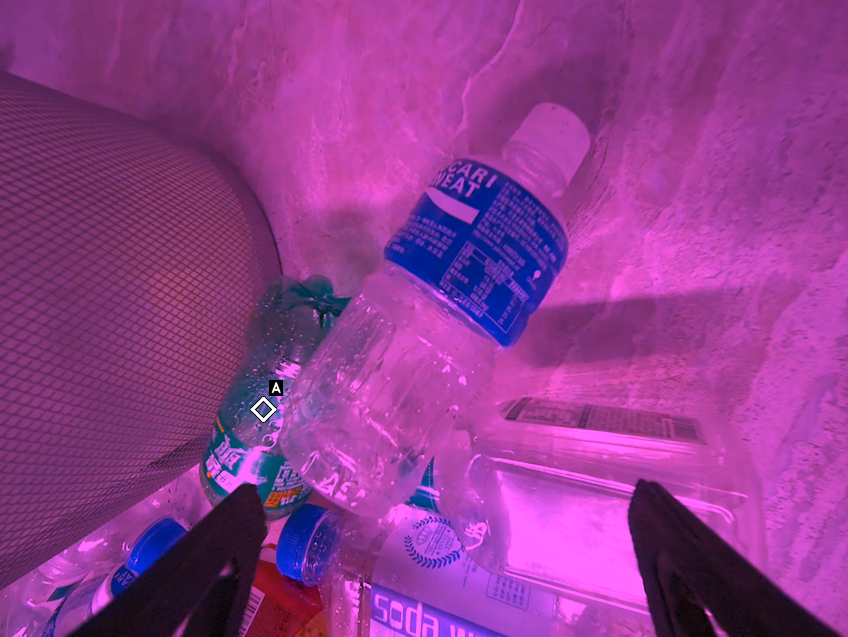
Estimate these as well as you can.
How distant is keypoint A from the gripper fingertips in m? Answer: 0.12 m.
